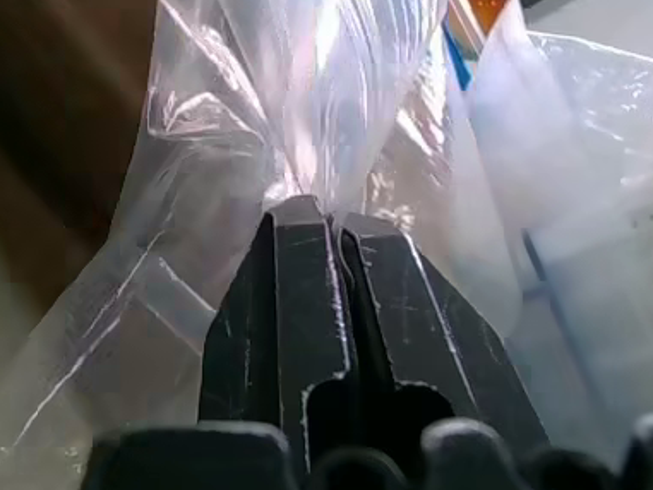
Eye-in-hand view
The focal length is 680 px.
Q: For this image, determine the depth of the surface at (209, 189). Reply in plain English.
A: It's roughly 117 millimeters from the lens.
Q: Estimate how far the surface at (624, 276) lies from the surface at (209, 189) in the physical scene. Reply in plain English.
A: Straight line: 186 millimeters.
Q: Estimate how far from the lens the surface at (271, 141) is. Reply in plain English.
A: Estimated at 116 millimeters.
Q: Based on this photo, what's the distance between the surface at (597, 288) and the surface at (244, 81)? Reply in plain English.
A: About 180 millimeters.
